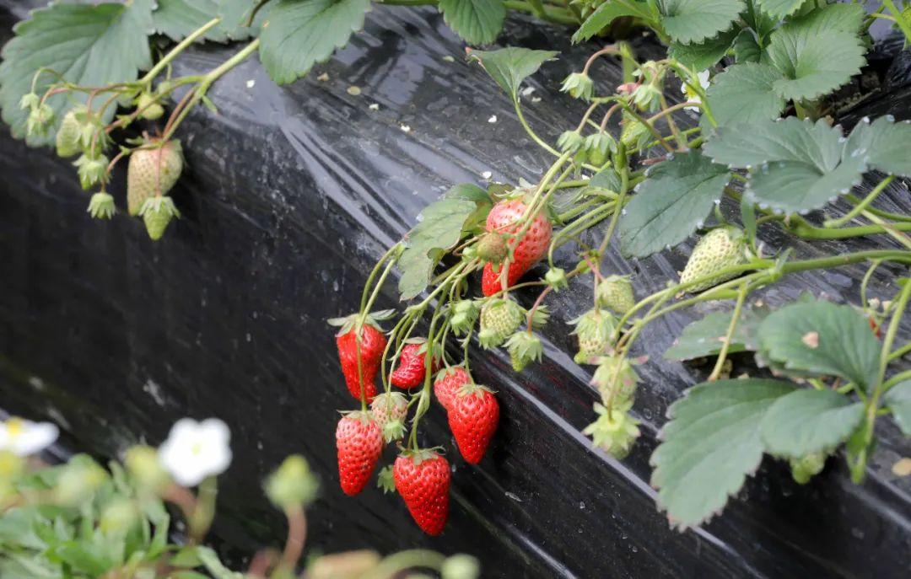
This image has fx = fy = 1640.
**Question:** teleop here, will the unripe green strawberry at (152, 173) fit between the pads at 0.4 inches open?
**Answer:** No.

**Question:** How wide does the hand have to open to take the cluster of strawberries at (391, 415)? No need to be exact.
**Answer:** Approximately 3 inches.

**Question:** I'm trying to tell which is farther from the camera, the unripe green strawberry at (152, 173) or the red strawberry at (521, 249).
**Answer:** The unripe green strawberry, I'd say.

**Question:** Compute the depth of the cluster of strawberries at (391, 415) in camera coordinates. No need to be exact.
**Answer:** The camera is 27 inches from the cluster of strawberries at (391, 415).

